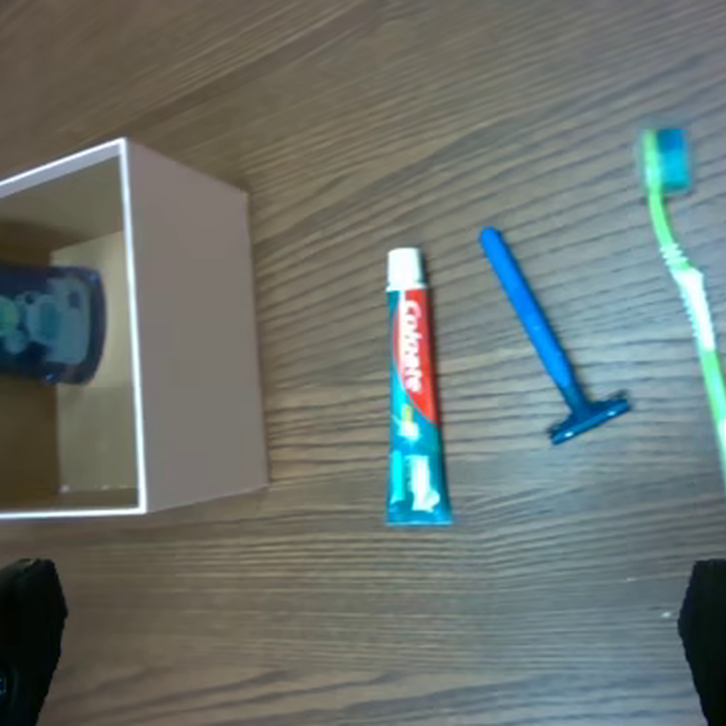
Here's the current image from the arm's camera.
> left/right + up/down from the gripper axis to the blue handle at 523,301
right: 7.8 cm, then down: 3.7 cm
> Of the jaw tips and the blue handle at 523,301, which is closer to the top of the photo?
the blue handle at 523,301
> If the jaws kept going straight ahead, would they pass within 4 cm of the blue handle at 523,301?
no
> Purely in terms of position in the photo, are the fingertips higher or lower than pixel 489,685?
higher
